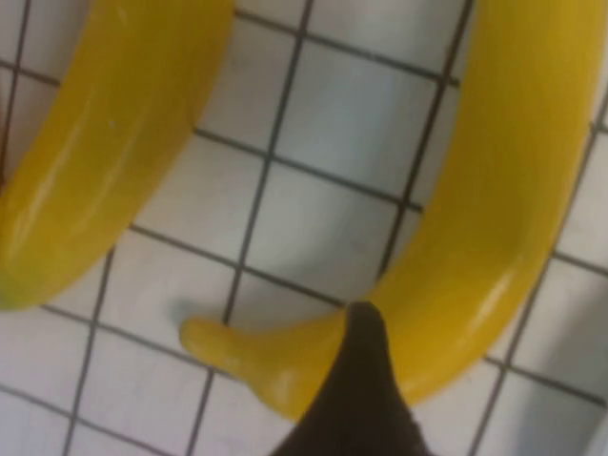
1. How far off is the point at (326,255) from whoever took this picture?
About 0.209 metres.
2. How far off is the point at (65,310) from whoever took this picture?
About 0.233 metres.
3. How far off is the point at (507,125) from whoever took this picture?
About 0.164 metres.
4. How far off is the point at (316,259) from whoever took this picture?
About 0.210 metres.
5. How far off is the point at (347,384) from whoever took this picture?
About 0.082 metres.
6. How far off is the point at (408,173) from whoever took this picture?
About 0.198 metres.
